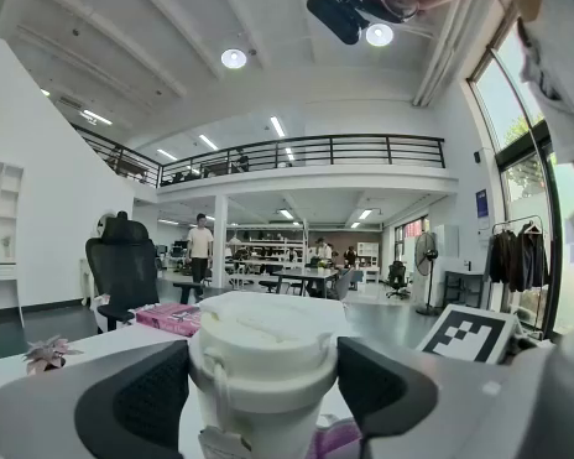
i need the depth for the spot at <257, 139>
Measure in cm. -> Estimated at 719.5 centimetres.
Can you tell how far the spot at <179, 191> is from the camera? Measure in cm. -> 476.3 centimetres from the camera.
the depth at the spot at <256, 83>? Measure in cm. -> 484.1 centimetres or so.
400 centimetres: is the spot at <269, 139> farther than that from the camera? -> Yes.
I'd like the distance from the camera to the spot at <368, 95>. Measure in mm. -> Close to 4270 millimetres.
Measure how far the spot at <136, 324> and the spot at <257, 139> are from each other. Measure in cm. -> 788.3 centimetres
